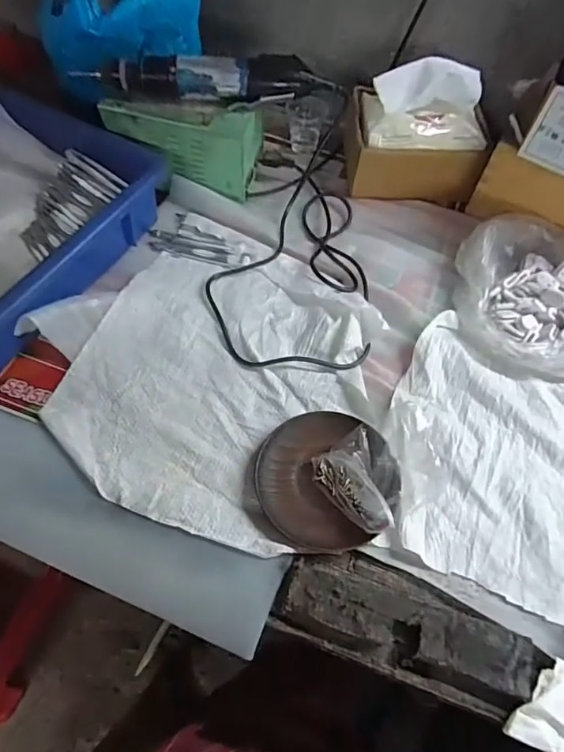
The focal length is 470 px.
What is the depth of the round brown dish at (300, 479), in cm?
38.8
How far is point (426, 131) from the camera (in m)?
0.497
